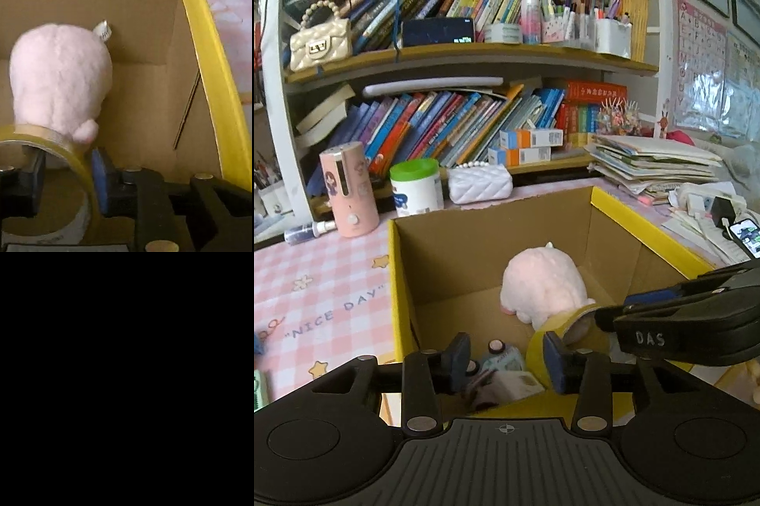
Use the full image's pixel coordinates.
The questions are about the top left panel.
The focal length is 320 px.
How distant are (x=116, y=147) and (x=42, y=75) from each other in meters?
0.09

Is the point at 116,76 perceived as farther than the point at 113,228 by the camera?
Yes

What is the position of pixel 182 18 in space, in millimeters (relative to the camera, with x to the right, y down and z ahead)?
(44, -79, 234)

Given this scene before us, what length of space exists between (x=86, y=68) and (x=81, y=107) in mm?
28

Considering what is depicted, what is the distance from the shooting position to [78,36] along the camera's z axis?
0.22 m

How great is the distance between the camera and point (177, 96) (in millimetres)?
254

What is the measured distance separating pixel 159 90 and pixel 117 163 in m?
0.08

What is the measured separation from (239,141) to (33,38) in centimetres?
16.1

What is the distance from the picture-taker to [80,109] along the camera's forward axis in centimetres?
20.5

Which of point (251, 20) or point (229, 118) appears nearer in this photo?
point (229, 118)

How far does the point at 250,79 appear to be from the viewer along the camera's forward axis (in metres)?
0.31

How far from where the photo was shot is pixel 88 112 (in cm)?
21.0

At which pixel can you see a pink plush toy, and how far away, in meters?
(60, 80), 0.204 meters

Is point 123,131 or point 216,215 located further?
point 123,131

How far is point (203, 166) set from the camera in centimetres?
17.1

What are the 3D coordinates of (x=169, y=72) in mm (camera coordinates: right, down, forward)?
(40, -48, 296)

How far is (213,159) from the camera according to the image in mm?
155

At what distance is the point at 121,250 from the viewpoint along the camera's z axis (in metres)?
0.06
